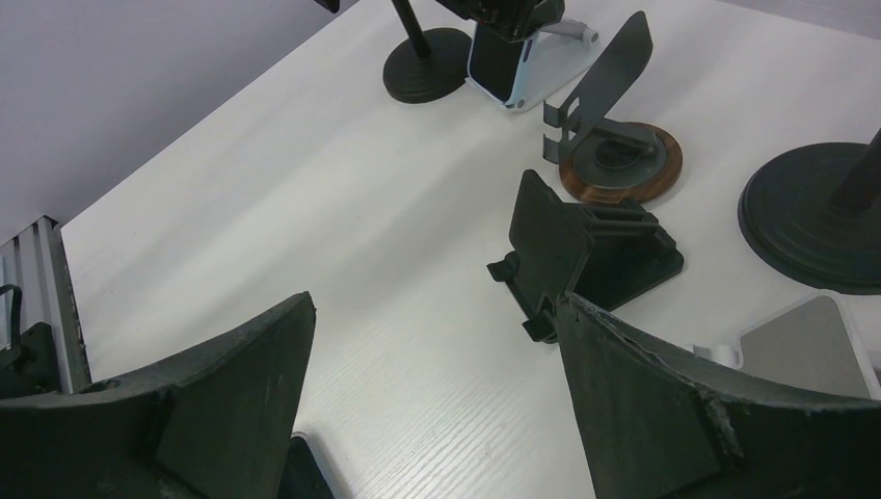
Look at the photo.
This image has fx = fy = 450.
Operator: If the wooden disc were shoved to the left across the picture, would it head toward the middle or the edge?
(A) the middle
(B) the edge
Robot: (A)
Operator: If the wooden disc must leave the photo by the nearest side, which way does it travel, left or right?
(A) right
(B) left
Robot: (A)
